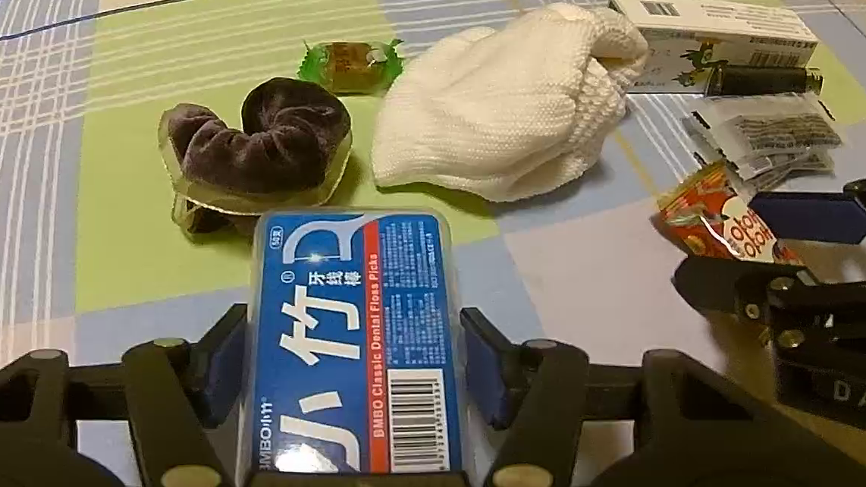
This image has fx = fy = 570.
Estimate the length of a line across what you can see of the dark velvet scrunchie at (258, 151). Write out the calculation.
Real size ≈ 5.9 cm
Opposite edges: (168, 173), (351, 128)
Size in pixels = sqrt((351 - 168)^2 + (173 - 128)^2) = 188 px
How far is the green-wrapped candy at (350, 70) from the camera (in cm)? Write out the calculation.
Real size ≈ 2.3 cm
Opposite edges: (349, 42), (351, 96)
Size in pixels = sqrt((351 - 349)^2 + (96 - 42)^2) = 54 px
Depth = focal length * real size / size in pixels = 570 * 2.3 / 54 = 24.3 cm
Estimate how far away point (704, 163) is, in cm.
21.2
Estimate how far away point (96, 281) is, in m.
0.177
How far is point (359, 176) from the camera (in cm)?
20.6
